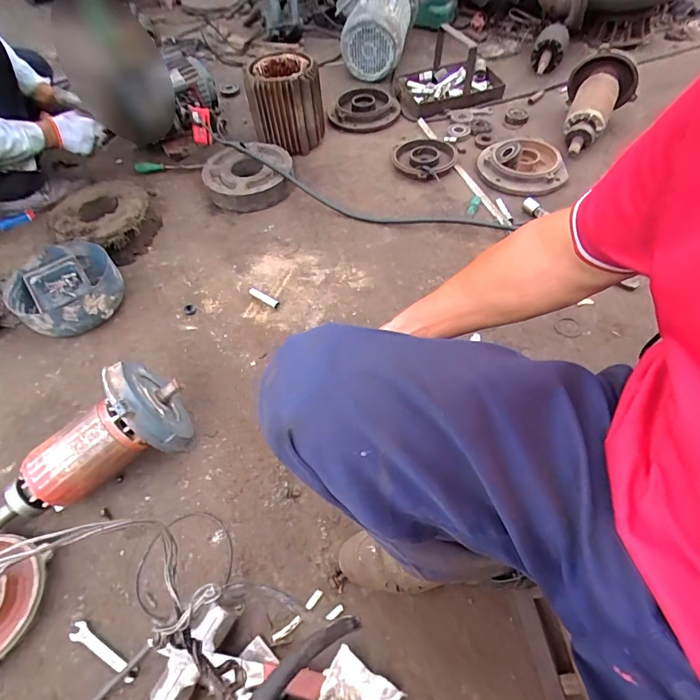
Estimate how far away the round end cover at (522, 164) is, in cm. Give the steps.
Opposite edges: (477, 170), (565, 164)
Real size ≈ 23.3 cm
Apparent size = √((565 − 477)² + (170 − 164)²) = 88 px
Focal length ≈ 420 px
Depth = focal length × real size ÷ apparent size = 420 × 23.3 ÷ 88 = 111.2 cm
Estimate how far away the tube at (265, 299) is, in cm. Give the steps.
Opposite edges: (248, 289), (279, 306)
Real size ≈ 8.0 cm
Apparent size = √((279 − 248)² + (306 − 289)²) = 35 px
Depth = focal length × real size ÷ apparent size = 420 × 8.0 ÷ 35 = 96.0 cm
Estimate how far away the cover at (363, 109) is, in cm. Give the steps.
Opposite edges: (327, 113), (400, 108)
Real size ≈ 23.0 cm
Apparent size = √((400 − 327)² + (113 − 108)²) = 73 px
Depth = focal length × real size ÷ apparent size = 420 × 23.0 ÷ 73 = 132.3 cm
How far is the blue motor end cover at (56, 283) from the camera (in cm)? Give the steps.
Opposite edges: (20, 322), (112, 260)
Real size ≈ 25.5 cm
Apparent size = √((112 − 20)² + (322 − 260)²) = 111 px
Depth = focal length × real size ÷ apparent size = 420 × 25.5 ÷ 111 = 96.5 cm
